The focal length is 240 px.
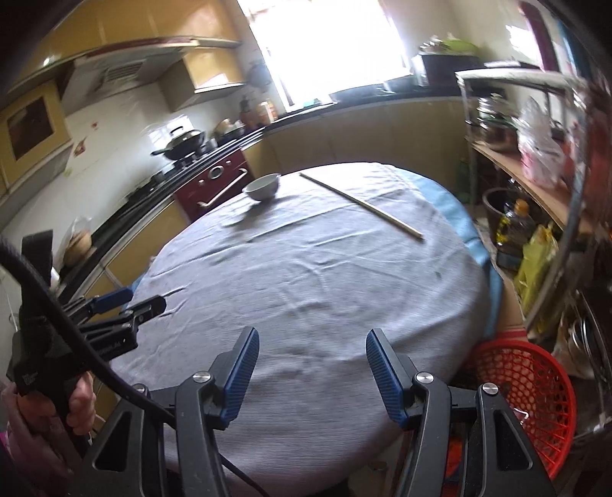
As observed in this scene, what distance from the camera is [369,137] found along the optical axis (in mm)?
1327

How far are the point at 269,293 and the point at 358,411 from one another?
0.749 ft

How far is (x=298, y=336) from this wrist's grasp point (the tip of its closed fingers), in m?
0.17

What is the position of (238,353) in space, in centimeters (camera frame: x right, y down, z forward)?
(-3.2, 3.8, 9.8)

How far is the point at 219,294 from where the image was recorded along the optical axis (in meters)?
0.41

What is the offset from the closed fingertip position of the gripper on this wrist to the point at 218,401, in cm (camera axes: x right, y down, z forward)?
(-3.5, 1.3, -5.6)

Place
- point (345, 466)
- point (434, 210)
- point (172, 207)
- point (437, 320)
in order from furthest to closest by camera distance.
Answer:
point (172, 207) > point (434, 210) > point (437, 320) > point (345, 466)

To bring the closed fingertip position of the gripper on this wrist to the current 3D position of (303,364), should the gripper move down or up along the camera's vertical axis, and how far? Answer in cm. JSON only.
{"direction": "down", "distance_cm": 7.2}

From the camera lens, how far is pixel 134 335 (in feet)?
0.46

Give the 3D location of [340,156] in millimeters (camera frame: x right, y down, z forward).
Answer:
(211, -771, 1477)

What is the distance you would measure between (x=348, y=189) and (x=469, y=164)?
47.15 inches

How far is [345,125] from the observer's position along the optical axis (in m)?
1.32

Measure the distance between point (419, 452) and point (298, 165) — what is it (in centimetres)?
175.9

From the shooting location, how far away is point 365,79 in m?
1.31

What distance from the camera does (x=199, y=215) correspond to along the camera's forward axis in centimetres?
97.4

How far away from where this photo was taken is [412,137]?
1.23 m

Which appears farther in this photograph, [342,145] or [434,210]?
[342,145]

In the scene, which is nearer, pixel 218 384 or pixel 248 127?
pixel 218 384

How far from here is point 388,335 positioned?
0.24 metres

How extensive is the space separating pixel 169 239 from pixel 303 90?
1.83 meters

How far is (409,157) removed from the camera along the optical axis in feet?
4.36

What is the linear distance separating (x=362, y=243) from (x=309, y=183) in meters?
0.37

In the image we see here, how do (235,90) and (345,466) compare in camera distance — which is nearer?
(345,466)

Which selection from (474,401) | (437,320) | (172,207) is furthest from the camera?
(172,207)

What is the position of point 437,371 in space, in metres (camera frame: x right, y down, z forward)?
(0.125, 0.100, 0.191)

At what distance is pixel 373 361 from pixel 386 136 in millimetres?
1555

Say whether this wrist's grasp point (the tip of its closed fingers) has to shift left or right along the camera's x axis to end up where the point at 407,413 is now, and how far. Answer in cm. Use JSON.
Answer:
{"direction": "right", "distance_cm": 3.3}
